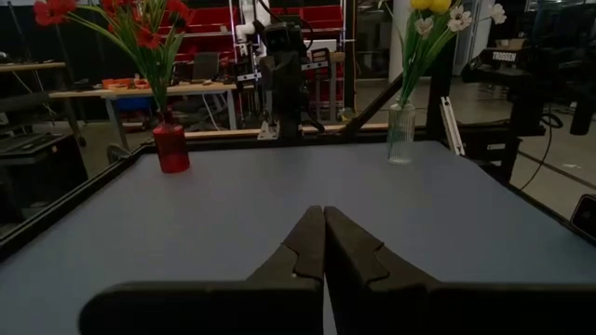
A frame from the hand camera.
**Question:** Swinging the camera right or left: which one points it more away from the red vase?
**Answer:** right

**Question:** If I flick the red vase sideways toward whichever left-or-right border of the image is closest, does it go left or right?
**Answer:** left

